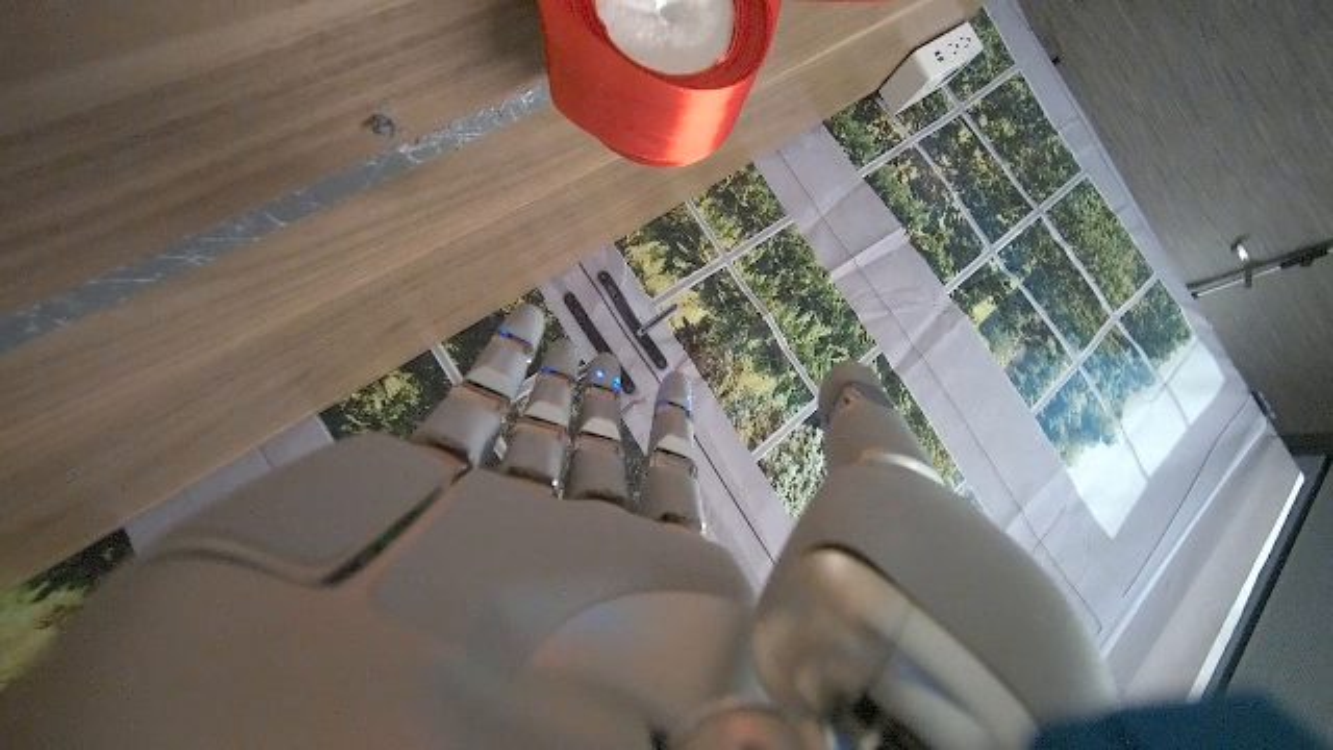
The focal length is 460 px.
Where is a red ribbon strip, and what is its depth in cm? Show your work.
Location: (659, 115)
Edge pixels: (550, 83), (750, 83)
Size in the image = 750 - 550 = 200 px
Actual size: about 8.3 cm
Distance from the camera = focal length * actual size / size in the image = 460 * 8.3 / 200 = 19.1 cm
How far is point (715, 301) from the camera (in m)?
0.559
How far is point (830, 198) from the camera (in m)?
0.644
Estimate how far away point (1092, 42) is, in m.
1.402
